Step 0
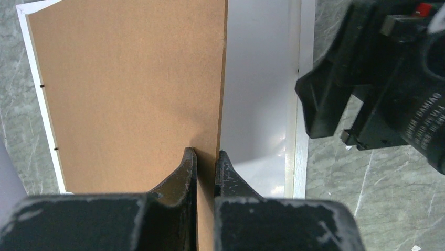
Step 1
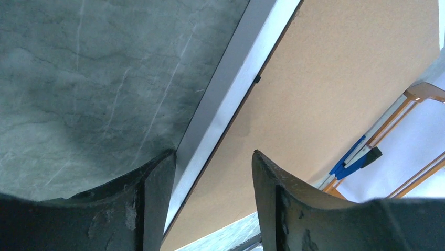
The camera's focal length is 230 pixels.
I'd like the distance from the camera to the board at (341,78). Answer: 22.0 centimetres
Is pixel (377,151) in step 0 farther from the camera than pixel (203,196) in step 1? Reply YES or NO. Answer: YES
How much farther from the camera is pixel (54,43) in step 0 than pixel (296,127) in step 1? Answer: 9.5 centimetres
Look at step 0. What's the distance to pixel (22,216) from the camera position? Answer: 3.2 centimetres
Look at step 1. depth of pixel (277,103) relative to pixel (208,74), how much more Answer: 4.7 centimetres
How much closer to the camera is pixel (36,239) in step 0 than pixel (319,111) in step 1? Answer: 21.0 centimetres
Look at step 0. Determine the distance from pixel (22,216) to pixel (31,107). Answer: 50.5 centimetres
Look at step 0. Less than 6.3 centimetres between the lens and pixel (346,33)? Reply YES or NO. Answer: NO
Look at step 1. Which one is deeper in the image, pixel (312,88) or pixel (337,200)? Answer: Pixel (312,88)
